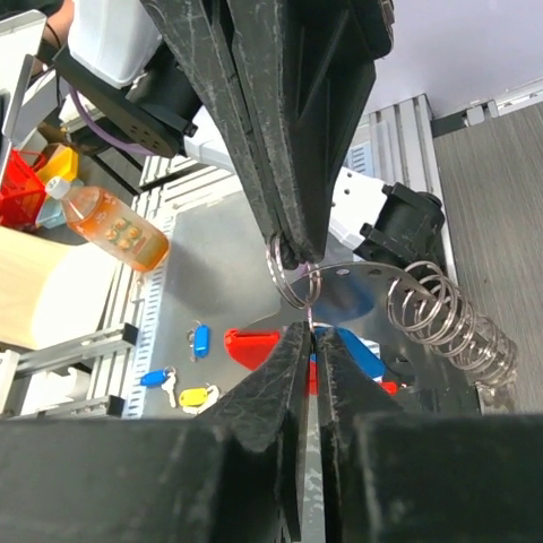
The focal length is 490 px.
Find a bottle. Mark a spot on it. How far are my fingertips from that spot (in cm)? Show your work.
Where the fingertips would meet: pixel (312, 337), depth ~ 14.9 cm
Bottle: pixel (103, 220), depth ~ 72.5 cm
Ahead = object depth - fingertip depth = 72.5 - 14.9 = 57.6 cm
Right of the fingertips ~ -32.2 cm
Down from the fingertips ~ -10.4 cm
Distance = sqrt(ahead**2 + right**2 + down**2) = sqrt(57.6**2 + (-32.2)**2 + (-10.4)**2) = 66.8 cm
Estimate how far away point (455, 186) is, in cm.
63.1
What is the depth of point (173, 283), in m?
0.793
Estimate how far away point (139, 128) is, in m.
0.438
